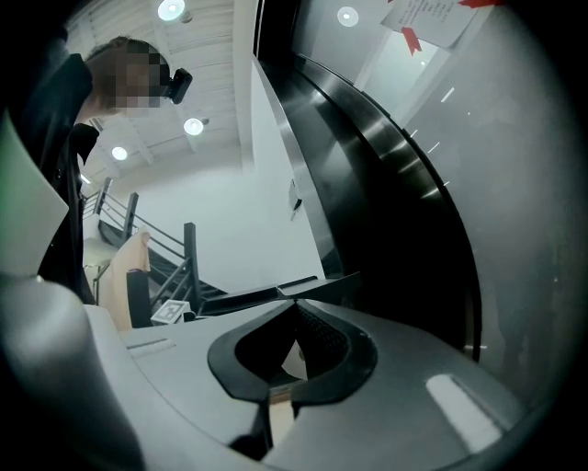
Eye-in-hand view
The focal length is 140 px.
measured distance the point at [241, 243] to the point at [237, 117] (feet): 12.0
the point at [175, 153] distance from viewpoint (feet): 12.8
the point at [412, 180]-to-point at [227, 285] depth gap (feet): 9.0
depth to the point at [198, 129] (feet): 9.7
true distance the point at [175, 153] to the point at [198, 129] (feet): 6.8
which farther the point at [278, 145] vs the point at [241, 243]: point at [241, 243]
